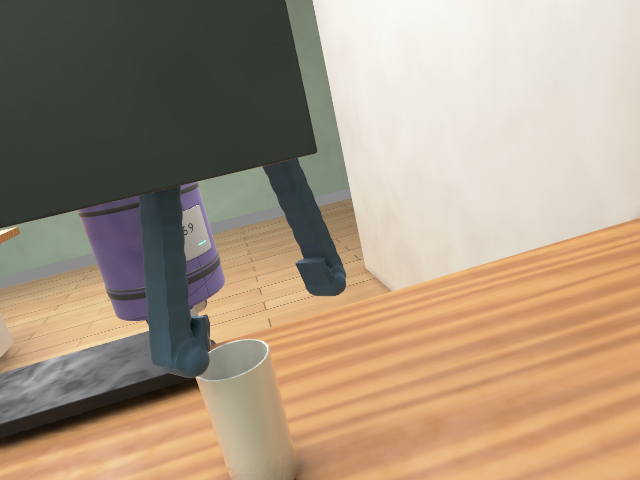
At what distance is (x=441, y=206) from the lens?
1.757 metres

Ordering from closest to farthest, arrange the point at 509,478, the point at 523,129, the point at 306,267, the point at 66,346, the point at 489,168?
the point at 509,478
the point at 306,267
the point at 523,129
the point at 489,168
the point at 66,346

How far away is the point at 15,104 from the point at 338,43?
2.412 m

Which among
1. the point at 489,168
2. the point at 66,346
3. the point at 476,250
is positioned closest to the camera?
the point at 489,168

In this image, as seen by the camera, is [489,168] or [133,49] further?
[489,168]

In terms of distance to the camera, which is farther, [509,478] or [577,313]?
[577,313]

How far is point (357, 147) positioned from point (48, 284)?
3.772m

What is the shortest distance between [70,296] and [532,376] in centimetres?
434.3

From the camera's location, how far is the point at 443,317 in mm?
678

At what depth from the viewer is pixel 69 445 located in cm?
56.9

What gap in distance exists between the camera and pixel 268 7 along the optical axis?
0.277m

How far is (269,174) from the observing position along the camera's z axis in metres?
0.457

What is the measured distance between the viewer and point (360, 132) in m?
2.482

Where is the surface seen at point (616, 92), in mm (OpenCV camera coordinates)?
(573, -285, 884)

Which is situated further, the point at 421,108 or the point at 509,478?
the point at 421,108

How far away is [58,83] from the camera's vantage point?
262 millimetres

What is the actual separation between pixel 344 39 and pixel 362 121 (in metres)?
0.419

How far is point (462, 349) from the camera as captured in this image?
1.924 feet

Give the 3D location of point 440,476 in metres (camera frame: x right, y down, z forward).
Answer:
(0.106, 0.209, 0.404)

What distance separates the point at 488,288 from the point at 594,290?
14.7 cm

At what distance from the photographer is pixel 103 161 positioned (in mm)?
276

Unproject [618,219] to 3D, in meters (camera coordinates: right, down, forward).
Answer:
(0.626, -0.043, 0.959)

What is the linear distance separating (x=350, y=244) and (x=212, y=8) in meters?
3.518
